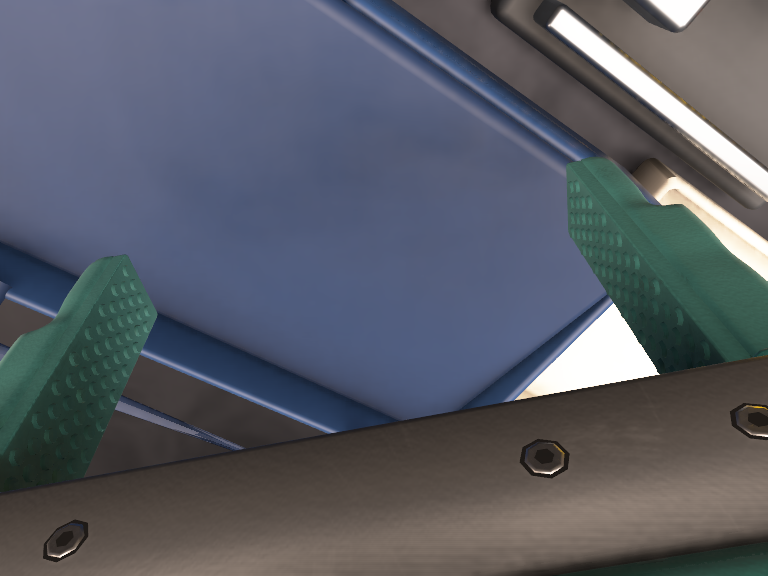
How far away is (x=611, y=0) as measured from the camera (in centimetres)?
18.3

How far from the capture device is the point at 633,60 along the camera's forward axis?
0.18 metres

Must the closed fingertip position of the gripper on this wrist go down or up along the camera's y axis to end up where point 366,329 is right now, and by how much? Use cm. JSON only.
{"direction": "down", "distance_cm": 2.7}

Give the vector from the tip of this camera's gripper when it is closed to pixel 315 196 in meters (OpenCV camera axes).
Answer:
(-0.012, -0.016, 0.030)

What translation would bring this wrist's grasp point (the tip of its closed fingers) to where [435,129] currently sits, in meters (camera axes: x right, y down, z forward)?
(0.023, -0.032, 0.013)

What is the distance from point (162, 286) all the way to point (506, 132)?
13.0cm

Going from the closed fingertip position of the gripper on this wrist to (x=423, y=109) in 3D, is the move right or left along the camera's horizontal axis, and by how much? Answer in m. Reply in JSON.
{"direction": "right", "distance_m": 0.020}

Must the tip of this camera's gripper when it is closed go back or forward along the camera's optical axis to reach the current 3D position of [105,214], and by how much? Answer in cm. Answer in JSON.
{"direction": "forward", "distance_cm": 4.0}

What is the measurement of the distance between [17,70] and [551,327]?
0.18 metres

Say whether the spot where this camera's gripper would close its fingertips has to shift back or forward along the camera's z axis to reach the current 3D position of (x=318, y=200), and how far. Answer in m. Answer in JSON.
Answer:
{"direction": "forward", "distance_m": 0.031}

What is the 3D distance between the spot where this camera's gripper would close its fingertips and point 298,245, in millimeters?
47

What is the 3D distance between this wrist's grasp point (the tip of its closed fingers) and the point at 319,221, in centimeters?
3.9

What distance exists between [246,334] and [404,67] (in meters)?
0.12

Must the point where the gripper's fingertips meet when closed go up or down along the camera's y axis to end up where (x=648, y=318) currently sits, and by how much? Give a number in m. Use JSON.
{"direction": "down", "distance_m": 0.017}

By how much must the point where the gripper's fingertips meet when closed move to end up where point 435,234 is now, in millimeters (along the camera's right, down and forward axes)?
(25, -5, 37)

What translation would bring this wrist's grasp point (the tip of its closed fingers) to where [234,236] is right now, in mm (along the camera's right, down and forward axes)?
(-40, -5, 43)

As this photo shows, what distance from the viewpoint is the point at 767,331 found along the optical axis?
8.3cm

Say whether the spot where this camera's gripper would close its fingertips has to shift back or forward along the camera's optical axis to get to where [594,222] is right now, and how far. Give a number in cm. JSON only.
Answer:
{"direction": "back", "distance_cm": 2.5}

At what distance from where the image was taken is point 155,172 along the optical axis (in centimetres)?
18.0

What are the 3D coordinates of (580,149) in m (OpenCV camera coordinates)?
(0.060, -0.042, 0.181)
